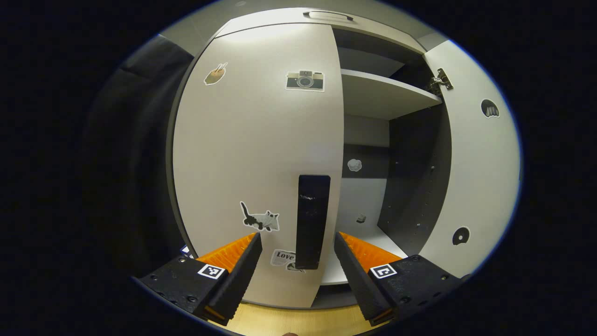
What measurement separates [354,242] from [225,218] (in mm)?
168

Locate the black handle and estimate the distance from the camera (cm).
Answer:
(313, 221), 14.0 cm

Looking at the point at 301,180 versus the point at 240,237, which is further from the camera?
the point at 240,237

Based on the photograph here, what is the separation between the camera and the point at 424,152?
25.5 centimetres

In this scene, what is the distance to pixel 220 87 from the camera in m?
0.16

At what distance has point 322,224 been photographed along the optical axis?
0.14m

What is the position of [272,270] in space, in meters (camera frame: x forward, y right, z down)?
(0.197, -0.044, 0.194)

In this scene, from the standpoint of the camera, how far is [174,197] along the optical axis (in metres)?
0.18

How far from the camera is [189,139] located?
0.17m

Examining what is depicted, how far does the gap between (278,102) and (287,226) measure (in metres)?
0.17

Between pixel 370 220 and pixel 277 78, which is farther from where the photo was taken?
pixel 370 220

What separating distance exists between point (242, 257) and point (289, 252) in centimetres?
11.6

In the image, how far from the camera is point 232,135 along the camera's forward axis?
6.52 inches

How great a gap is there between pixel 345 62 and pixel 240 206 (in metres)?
0.47

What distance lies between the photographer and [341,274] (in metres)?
0.25

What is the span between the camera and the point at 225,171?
172 millimetres

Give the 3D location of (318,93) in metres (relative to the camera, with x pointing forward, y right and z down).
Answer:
(0.154, 0.024, -0.103)

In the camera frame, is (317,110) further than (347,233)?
No
